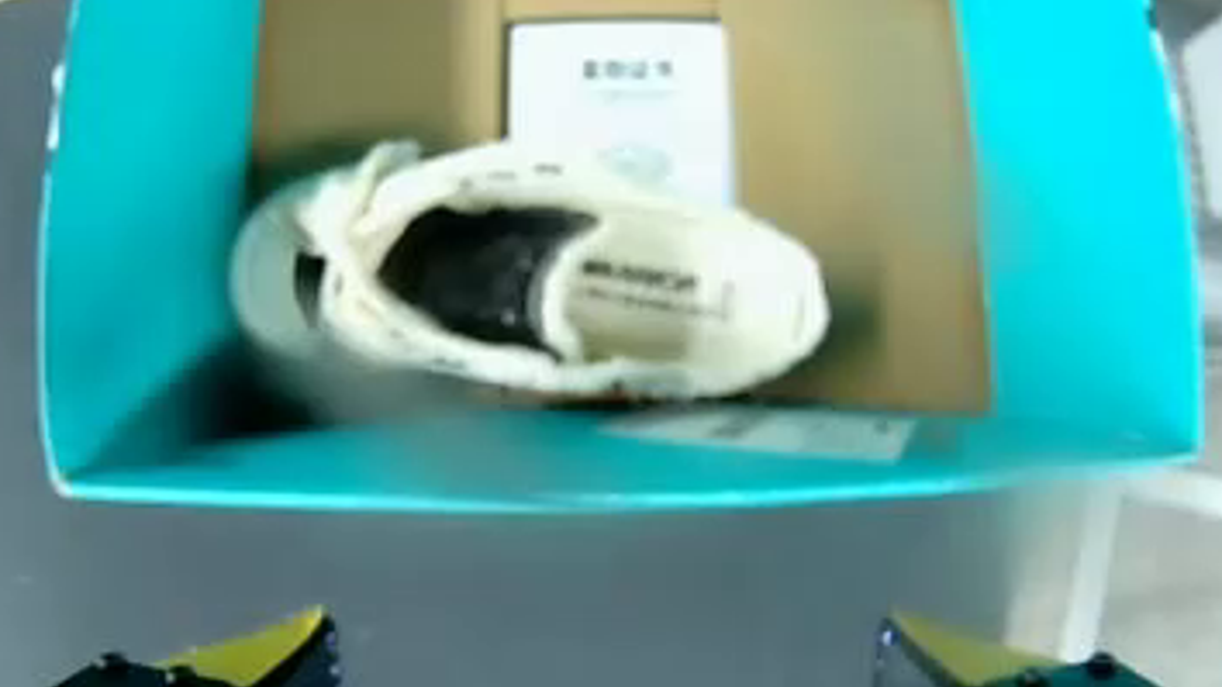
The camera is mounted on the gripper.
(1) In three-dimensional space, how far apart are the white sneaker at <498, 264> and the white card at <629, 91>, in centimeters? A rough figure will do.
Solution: Approximately 13cm
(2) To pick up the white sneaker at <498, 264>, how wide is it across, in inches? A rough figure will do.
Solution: Approximately 3in
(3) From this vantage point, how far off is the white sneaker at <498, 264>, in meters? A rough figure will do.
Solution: Approximately 0.27m
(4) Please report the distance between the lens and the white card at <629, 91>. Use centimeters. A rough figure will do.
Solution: Approximately 35cm
